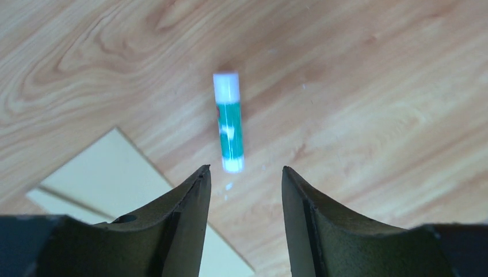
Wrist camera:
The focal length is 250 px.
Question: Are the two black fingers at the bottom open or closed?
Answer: Open, with a gap between them

Question: Determine the length of the object at 229,121. (Unit: millimetres)
Answer: 84

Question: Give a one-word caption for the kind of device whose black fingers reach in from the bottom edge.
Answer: Gripper

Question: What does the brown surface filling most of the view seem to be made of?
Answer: It seems to be made of wood, or something with a wood-grain finish.

Question: Set the gripper width for the object at 229,121: how wide is it? (Unit: millimetres)
Answer: 19

